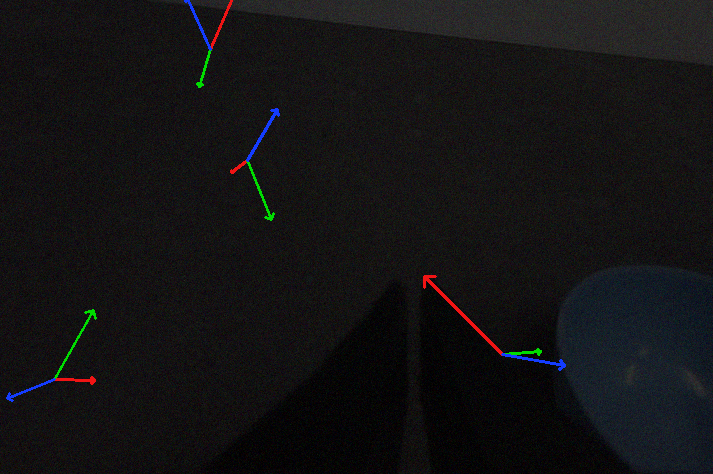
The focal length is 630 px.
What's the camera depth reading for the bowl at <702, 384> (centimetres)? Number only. 31.0
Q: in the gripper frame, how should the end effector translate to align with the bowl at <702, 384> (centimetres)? 14.0 to the right and 14.6 down
